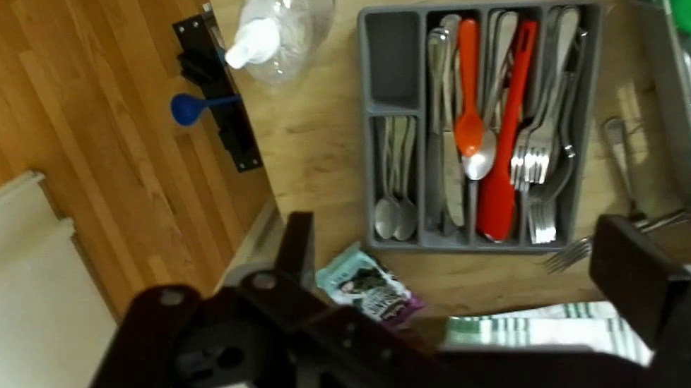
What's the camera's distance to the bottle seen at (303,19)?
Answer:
45.3 cm
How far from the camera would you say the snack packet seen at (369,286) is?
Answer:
71.4 cm
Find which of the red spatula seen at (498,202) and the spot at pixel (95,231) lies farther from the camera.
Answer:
The spot at pixel (95,231)
